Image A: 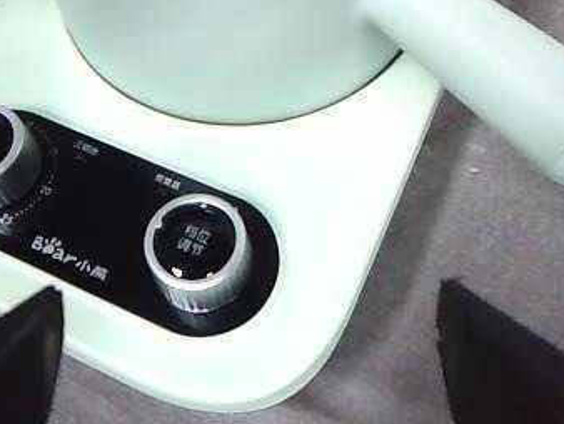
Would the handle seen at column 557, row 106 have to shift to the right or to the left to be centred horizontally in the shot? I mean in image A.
Left.

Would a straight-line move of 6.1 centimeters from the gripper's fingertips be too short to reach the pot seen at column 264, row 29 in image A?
Yes.

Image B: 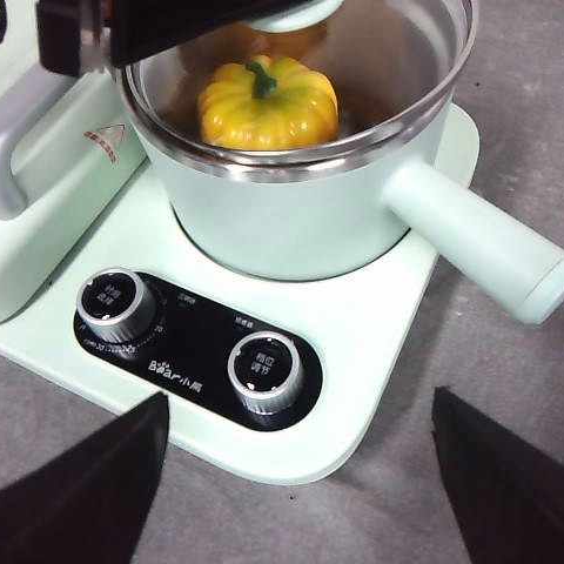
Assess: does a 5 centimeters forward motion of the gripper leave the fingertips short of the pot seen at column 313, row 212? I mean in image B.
Yes.

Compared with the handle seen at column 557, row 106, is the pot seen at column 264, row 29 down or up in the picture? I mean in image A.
Up.

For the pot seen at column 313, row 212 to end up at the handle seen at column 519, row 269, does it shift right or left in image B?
Right.

